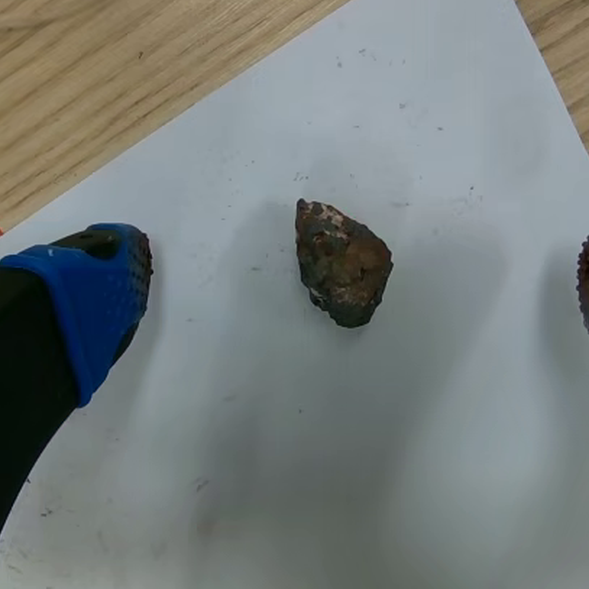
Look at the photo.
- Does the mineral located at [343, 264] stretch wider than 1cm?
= yes
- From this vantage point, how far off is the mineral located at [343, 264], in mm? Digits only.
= 117
